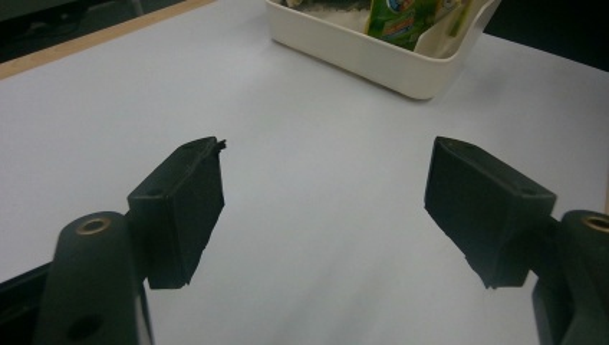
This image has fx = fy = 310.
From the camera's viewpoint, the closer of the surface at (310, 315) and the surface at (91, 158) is the surface at (310, 315).
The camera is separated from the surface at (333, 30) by thirty-two centimetres.
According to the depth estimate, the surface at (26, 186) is twenty-two centimetres from the camera.
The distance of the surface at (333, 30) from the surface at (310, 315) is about twenty-seven centimetres.
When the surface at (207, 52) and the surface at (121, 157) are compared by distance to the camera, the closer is the surface at (121, 157).
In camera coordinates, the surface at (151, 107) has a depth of twenty-nine centimetres.
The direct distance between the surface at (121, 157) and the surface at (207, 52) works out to eighteen centimetres.
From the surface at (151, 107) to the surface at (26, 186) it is eleven centimetres.
